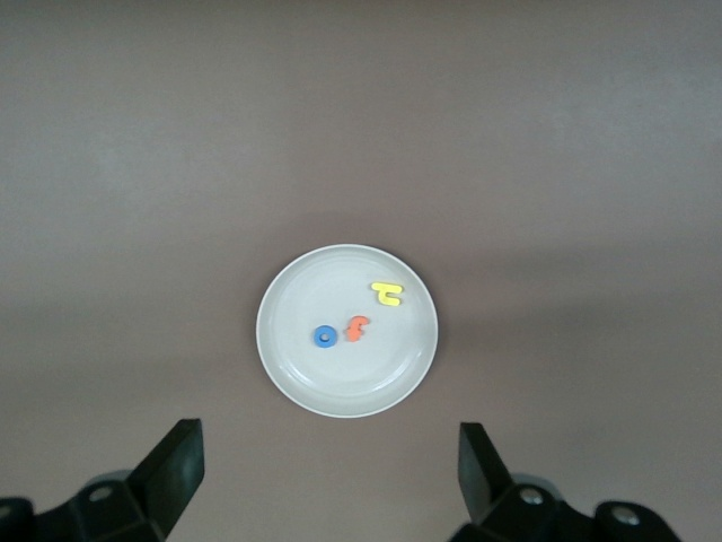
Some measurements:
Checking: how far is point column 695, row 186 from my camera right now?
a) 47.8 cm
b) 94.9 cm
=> a
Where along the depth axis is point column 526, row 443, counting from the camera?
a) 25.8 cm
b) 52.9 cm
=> b
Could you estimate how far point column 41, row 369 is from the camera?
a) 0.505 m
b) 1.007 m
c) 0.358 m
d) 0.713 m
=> a
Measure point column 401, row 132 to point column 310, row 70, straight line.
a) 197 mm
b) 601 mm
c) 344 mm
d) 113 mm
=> d
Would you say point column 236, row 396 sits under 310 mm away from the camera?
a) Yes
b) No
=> b
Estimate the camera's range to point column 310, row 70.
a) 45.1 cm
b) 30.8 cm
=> a
